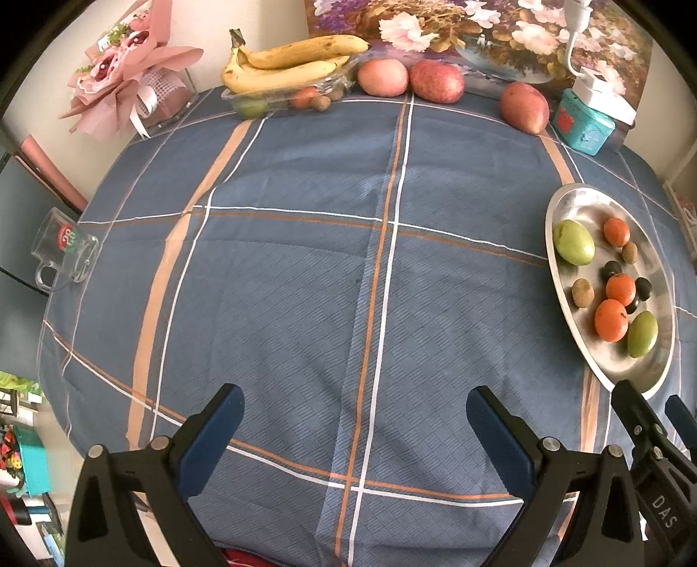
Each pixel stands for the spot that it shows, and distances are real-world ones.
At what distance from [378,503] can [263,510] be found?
0.297 ft

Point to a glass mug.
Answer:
(65,253)

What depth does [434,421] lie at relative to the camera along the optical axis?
17.1cm

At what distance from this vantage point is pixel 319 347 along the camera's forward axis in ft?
0.645

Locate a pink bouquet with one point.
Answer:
(126,83)

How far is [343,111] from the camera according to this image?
0.940 ft

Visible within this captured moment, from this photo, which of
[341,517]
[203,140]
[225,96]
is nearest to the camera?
[341,517]

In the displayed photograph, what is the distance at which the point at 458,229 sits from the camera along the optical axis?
0.218 m

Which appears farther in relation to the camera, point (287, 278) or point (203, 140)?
point (203, 140)

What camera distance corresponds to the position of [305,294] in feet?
0.692

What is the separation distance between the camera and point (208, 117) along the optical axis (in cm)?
33.7

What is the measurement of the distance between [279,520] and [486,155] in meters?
0.405

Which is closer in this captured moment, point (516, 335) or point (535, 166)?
point (516, 335)

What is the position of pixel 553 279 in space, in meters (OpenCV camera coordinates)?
(0.156, -0.021, 0.164)

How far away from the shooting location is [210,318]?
212 mm

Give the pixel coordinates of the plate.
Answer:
(562,279)

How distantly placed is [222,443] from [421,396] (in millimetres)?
139

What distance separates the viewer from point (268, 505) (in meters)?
0.157

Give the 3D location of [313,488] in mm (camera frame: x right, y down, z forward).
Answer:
(-28, 132, 160)

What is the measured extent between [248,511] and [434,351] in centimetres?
19.8
